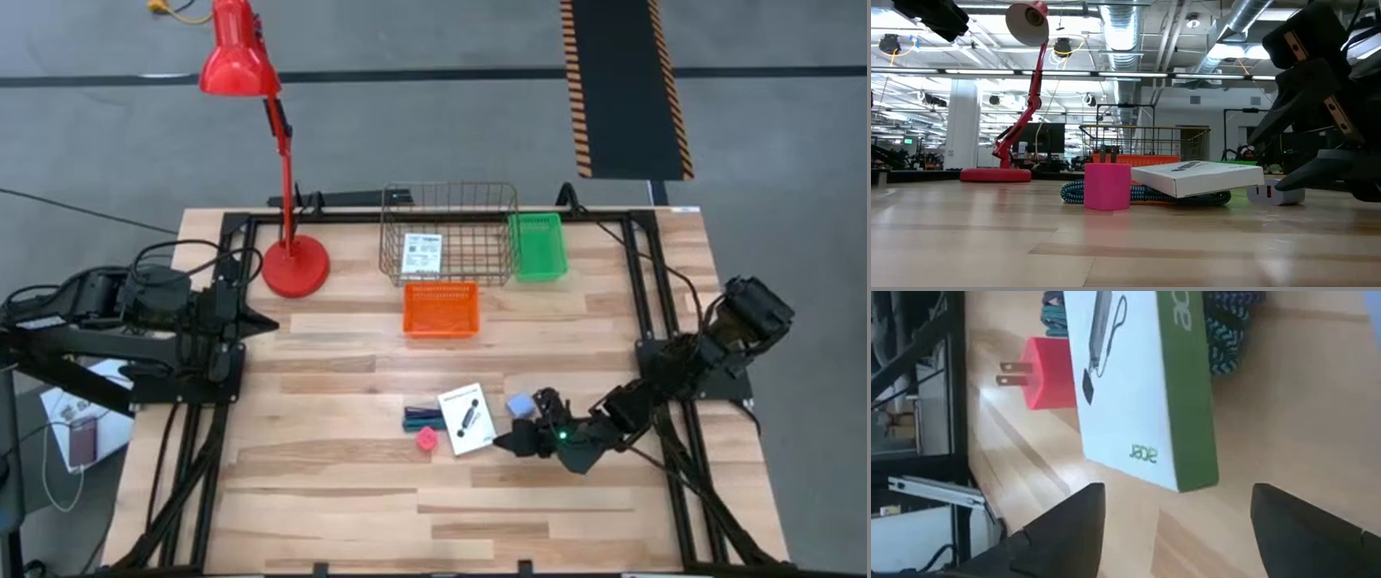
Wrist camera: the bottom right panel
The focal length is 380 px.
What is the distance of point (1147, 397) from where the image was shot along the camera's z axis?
0.380 ft

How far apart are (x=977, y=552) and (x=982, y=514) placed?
10.1cm

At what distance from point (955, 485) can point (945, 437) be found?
0.095 m

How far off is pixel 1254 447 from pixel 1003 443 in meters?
0.334

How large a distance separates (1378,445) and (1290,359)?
3.6 centimetres

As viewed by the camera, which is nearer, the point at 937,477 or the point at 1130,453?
the point at 1130,453

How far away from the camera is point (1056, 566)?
0.066 m

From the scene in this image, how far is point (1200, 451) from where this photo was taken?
0.111 m

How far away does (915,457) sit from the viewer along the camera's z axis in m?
0.579

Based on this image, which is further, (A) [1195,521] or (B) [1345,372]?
(A) [1195,521]

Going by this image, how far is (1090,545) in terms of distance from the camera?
0.088 m

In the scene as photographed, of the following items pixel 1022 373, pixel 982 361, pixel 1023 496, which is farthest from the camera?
pixel 982 361

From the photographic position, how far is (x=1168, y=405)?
4.21 inches

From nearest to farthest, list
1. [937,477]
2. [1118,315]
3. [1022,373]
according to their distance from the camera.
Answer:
1. [1118,315]
2. [1022,373]
3. [937,477]

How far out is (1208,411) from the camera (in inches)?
4.38

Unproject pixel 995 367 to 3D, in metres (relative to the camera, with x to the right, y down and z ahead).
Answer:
(-0.142, -0.073, 0.421)

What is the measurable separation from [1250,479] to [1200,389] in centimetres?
4.4

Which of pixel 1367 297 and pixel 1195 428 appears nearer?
pixel 1367 297

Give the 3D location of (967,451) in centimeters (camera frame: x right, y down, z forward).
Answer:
(-24.6, 2.7, 60.1)

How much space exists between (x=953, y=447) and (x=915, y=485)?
0.255 ft

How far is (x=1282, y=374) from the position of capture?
119mm

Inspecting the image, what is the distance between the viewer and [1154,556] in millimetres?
190

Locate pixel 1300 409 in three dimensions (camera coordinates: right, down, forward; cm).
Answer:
(5.4, -0.8, 11.5)
